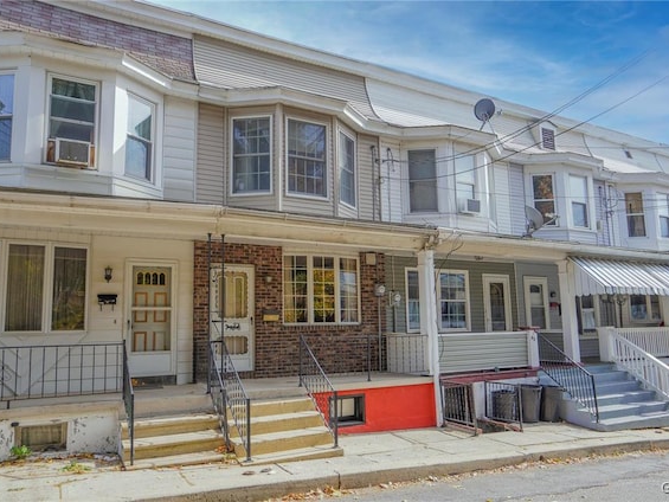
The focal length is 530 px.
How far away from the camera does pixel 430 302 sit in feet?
33.9

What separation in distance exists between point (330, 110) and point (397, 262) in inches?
149

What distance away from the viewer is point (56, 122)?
28.2 feet

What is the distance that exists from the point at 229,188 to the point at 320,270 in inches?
101

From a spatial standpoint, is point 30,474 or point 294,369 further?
point 294,369

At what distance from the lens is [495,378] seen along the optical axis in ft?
35.7

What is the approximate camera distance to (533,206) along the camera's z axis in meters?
15.1

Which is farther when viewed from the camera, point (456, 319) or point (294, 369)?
point (456, 319)

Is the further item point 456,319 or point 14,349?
point 456,319

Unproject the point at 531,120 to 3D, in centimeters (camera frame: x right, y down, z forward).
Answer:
(610, -406, 1657)

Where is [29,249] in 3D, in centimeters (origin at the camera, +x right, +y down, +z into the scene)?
(-495, -3, 849)

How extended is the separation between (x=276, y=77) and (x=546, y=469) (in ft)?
30.8

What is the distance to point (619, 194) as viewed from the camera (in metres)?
17.3

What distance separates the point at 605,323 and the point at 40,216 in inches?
614

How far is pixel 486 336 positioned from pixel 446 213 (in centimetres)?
317

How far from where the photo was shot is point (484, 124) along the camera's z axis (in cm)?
1485

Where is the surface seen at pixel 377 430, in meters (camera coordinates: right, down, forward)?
(0.75, 3.18, 9.41)

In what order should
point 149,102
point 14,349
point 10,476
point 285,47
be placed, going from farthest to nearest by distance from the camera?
point 285,47 → point 149,102 → point 14,349 → point 10,476

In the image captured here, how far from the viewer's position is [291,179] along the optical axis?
10.8 metres

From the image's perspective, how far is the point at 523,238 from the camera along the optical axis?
11541 mm

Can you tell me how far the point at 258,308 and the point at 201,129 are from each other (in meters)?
3.72

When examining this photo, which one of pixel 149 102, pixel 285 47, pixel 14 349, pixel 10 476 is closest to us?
pixel 10 476

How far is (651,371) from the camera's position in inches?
473
